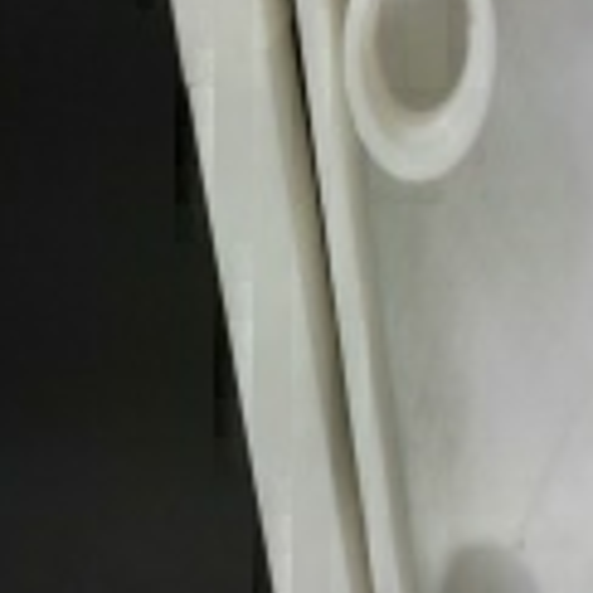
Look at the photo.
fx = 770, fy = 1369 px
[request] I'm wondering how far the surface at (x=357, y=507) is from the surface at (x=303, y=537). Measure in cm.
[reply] Somewhere around 1.4 centimetres.
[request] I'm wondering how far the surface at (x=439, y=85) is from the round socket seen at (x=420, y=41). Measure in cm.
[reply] Somewhere around 0.8 centimetres.
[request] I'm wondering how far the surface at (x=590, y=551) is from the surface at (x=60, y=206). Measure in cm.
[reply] Somewhere around 15.9 centimetres.
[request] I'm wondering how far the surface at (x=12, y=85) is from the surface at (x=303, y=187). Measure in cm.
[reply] Somewhere around 9.5 centimetres.
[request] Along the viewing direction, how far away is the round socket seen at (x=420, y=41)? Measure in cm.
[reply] The round socket seen at (x=420, y=41) sits about 19.2 centimetres away.
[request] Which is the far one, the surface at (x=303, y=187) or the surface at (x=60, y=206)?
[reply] The more distant is the surface at (x=60, y=206).
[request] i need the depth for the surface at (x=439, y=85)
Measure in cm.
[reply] It's 19.4 centimetres away.
